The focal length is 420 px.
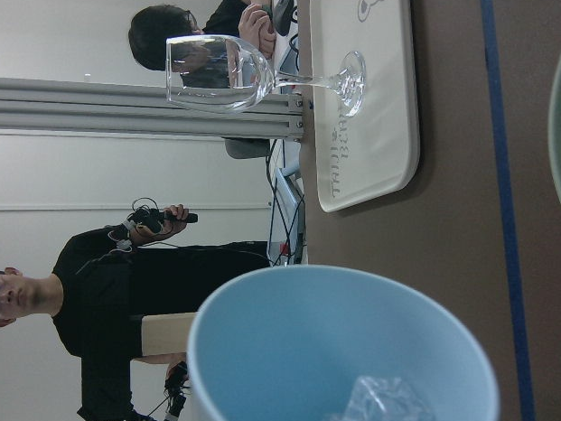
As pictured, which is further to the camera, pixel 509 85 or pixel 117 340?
pixel 117 340

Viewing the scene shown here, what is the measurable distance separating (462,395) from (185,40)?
375 mm

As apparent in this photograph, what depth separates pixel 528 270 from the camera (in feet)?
0.765

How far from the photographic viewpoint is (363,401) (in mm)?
165

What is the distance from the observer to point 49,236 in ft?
7.455

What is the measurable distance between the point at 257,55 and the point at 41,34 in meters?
2.534

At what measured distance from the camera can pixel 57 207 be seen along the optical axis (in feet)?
7.539

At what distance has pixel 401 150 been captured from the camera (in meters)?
0.357

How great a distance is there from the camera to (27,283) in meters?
1.482

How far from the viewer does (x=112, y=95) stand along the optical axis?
57.1 centimetres

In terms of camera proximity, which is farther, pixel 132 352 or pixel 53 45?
pixel 53 45

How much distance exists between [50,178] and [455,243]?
245.7 cm

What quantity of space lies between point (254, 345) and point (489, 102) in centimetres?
20.7

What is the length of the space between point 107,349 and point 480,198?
1068mm

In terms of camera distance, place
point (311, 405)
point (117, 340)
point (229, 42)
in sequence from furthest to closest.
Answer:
point (117, 340), point (229, 42), point (311, 405)

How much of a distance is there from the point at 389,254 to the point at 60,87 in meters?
0.477

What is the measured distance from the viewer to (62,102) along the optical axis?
1.832ft

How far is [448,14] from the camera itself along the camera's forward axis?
0.981 feet

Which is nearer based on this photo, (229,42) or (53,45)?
(229,42)

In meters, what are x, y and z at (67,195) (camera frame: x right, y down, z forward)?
(-1.177, -0.082, 2.318)

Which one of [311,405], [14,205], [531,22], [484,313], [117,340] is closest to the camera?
[311,405]

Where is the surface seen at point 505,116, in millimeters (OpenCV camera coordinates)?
(133, -56, 248)

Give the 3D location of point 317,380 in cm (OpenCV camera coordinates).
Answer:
(1.6, 7.3, 17.9)
